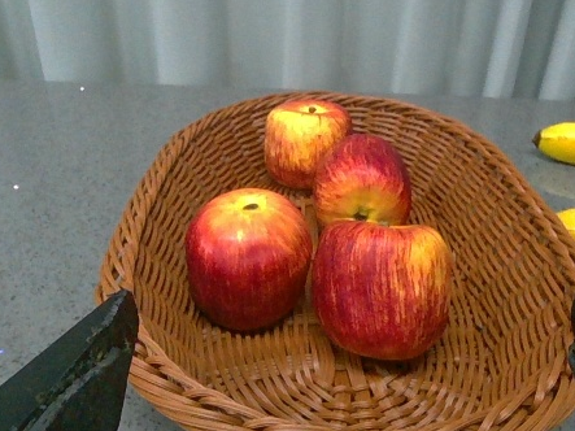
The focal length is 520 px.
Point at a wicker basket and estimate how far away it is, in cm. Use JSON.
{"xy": [295, 425], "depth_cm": 16.4}
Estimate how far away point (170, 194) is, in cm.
33.0
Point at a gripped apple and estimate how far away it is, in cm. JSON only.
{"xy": [249, 236], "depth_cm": 25.6}
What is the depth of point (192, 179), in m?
0.364
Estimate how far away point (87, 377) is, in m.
0.079
